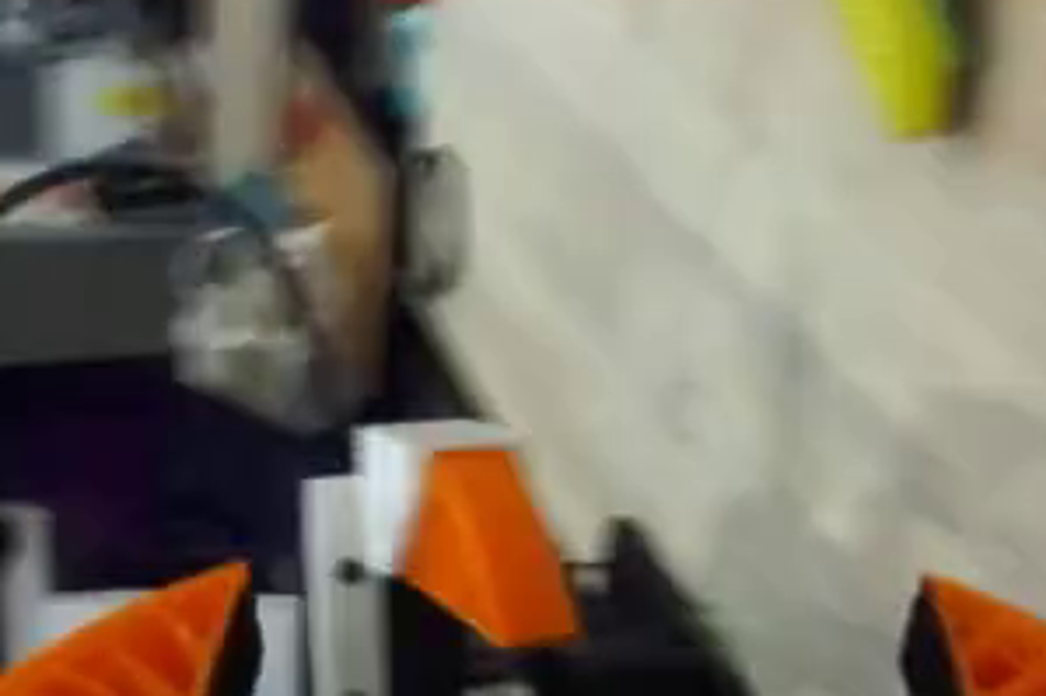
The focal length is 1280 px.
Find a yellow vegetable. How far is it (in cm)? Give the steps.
Location: (900, 19)
Opposite edges: (847, 38), (945, 13)
Size in the image = √((945 - 847)² + (38 - 13)²) = 101 px
Real size ≈ 2.8 cm
Depth = focal length · real size / size in the image = 1280 · 2.8 / 101 = 35.5 cm
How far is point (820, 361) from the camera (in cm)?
46.7
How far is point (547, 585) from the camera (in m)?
0.293
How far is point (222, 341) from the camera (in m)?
1.589
